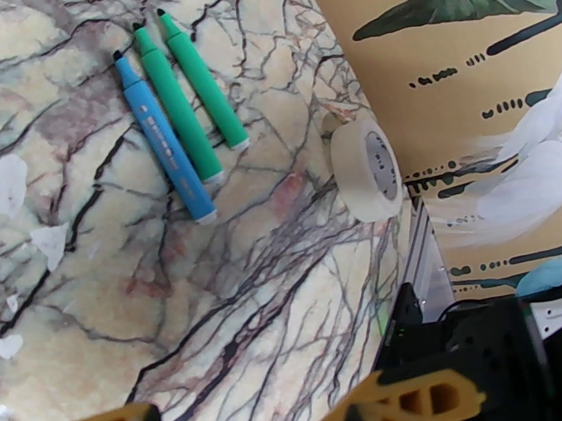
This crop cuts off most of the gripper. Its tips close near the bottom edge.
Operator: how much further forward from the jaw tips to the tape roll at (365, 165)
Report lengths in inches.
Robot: ~13 inches
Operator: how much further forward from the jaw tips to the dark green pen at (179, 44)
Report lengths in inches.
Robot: ~10 inches
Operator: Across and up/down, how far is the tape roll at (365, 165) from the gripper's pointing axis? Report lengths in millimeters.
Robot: right by 133 millimeters, down by 73 millimeters
